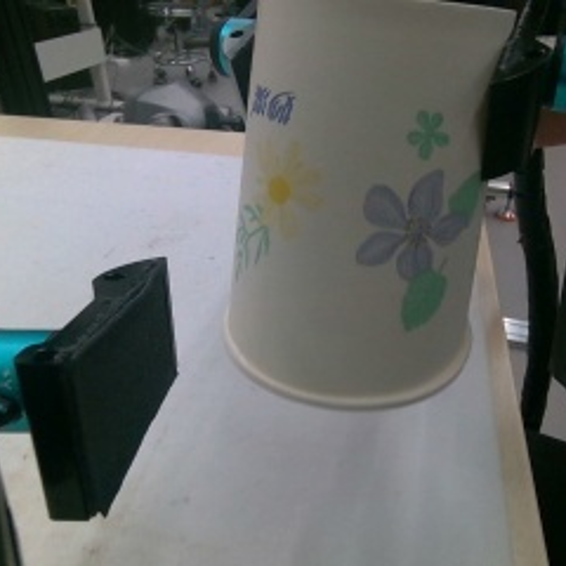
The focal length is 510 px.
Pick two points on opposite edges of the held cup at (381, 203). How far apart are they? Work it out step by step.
Actual size ≈ 5.2 cm
Endpoints: (242, 190), (481, 213)
Size in pixels = sqrt((481 - 242)^2 + (213 - 190)^2) = 240 px
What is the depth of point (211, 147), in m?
0.531
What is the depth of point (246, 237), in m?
0.115
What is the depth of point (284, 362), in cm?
11.4
